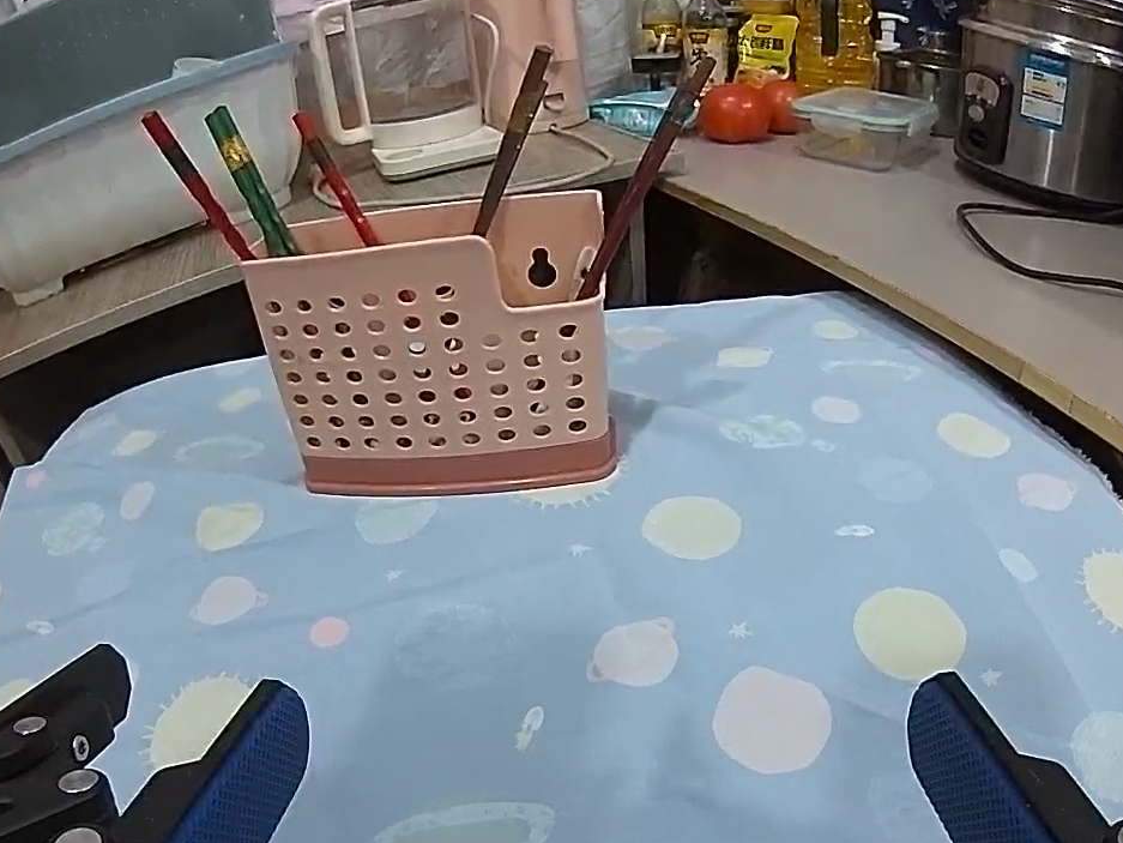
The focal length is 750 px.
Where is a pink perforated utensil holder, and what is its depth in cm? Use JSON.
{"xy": [432, 372], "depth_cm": 36.5}
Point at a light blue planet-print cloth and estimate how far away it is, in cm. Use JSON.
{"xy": [605, 636], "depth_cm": 32.1}
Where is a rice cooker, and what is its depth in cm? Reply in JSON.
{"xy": [1055, 84], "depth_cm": 57.3}
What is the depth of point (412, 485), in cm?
40.8
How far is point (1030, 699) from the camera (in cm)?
27.2
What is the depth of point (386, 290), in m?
0.34
